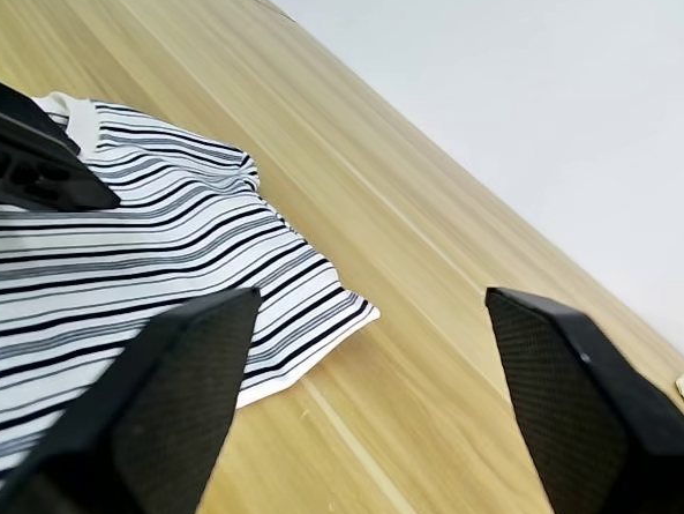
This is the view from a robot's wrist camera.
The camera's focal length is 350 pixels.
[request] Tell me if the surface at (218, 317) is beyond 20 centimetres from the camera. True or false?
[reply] false
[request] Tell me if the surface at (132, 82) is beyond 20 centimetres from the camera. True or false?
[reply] true
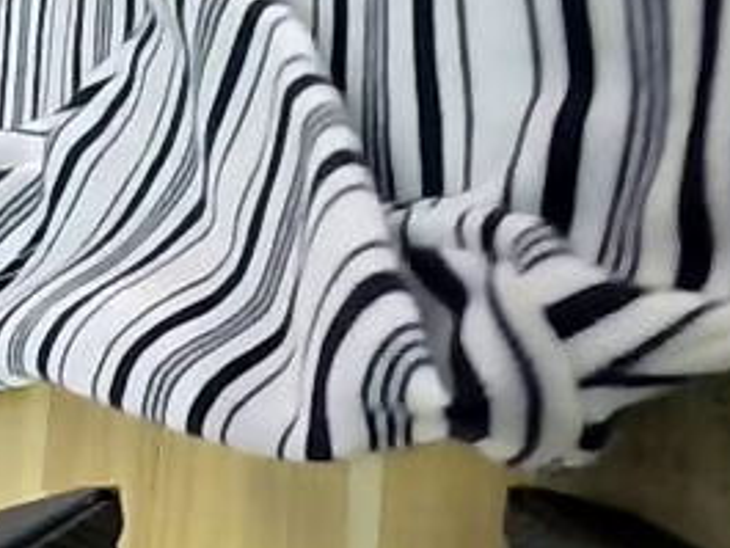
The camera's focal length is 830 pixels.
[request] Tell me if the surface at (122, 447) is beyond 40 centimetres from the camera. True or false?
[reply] false
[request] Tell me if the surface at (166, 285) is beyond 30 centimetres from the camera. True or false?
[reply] false
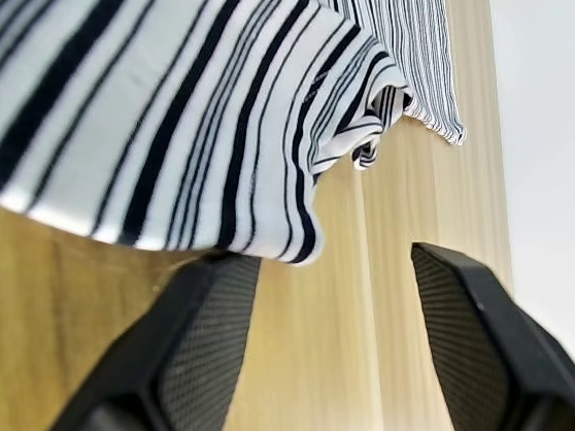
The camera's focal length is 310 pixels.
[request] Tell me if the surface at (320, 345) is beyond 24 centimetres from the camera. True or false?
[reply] false
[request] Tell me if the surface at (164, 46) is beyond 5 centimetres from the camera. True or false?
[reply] true
